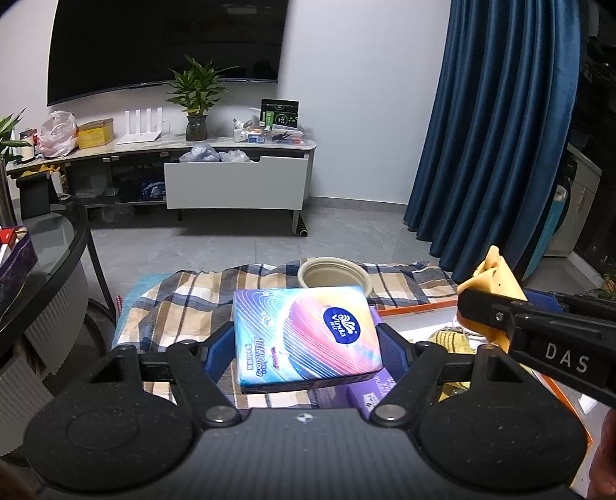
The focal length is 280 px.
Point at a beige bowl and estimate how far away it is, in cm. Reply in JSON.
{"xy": [333, 275], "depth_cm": 36.9}
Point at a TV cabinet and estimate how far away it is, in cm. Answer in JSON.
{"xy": [235, 184], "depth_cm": 114.8}
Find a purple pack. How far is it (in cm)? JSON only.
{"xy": [366, 392], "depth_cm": 21.2}
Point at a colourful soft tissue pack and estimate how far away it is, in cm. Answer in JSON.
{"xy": [308, 337], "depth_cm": 13.0}
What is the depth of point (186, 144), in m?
1.132
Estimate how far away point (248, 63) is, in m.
1.188
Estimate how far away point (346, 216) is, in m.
1.743
